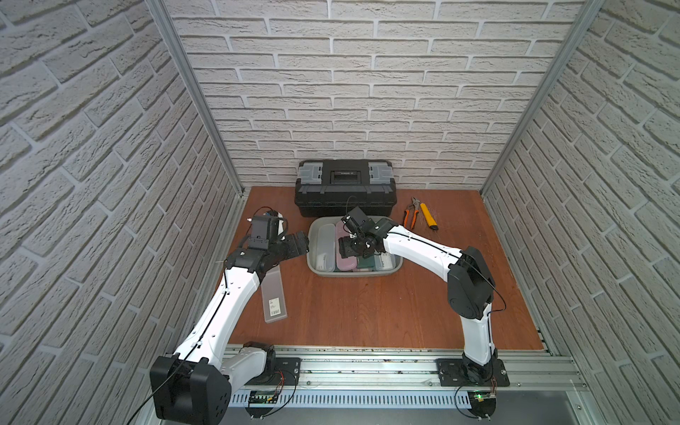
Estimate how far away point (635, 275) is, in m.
0.602
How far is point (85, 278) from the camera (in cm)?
53.3
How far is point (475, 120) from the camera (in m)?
0.993
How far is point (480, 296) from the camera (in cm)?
52.4
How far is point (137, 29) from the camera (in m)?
0.656
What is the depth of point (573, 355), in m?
0.783
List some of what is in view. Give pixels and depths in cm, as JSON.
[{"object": "orange handled pliers", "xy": [415, 203], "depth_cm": 117.1}, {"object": "black plastic toolbox", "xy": [350, 186], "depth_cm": 99.8}]
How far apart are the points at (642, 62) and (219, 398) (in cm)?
110.7
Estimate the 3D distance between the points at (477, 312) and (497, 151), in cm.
84.2
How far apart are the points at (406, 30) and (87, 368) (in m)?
1.158
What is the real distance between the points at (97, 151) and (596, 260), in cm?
124.6
